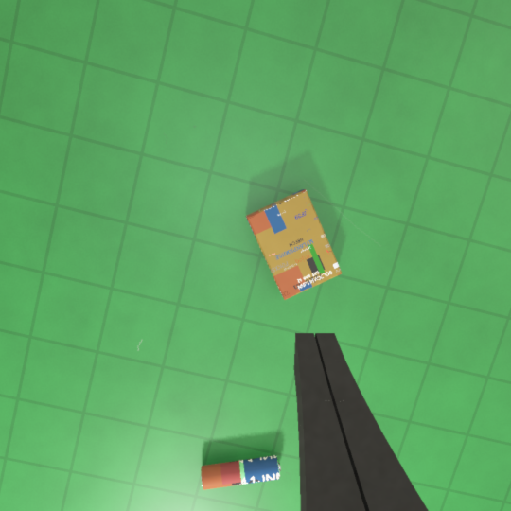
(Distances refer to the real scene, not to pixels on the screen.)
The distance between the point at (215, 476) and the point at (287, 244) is 6.1 in.
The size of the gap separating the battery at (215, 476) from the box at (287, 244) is 4.2 in.
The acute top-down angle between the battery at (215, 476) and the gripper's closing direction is 7 degrees.
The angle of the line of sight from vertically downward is 10 degrees.
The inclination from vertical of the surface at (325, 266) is 90 degrees.
